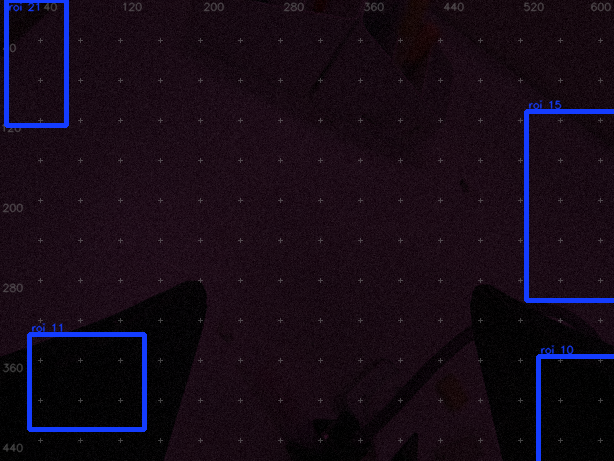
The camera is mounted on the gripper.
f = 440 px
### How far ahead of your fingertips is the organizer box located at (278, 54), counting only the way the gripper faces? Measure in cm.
around 35.1 cm

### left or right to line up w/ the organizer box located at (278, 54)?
left

